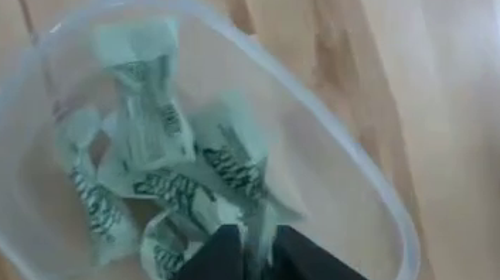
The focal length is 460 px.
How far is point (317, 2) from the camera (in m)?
0.204
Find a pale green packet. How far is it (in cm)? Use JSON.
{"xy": [114, 228], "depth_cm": 16.2}
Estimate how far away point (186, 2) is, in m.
0.186
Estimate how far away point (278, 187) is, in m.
0.197
